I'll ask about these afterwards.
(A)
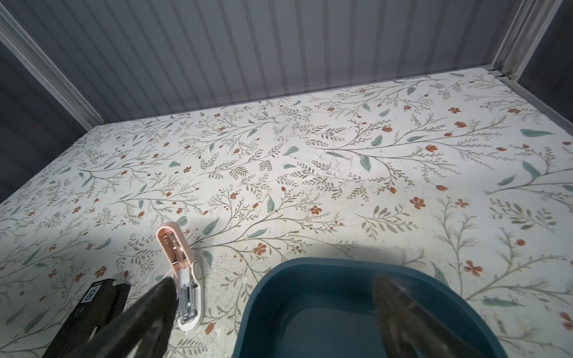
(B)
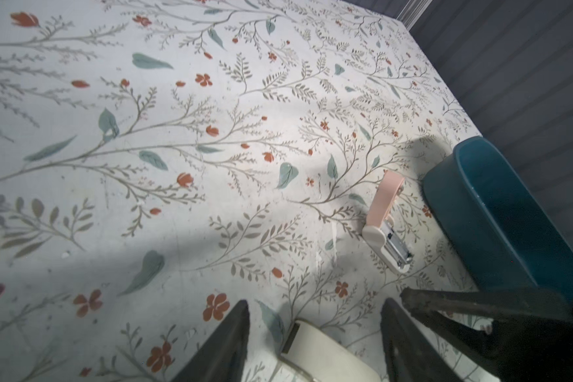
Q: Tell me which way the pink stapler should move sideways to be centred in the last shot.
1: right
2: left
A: 2: left
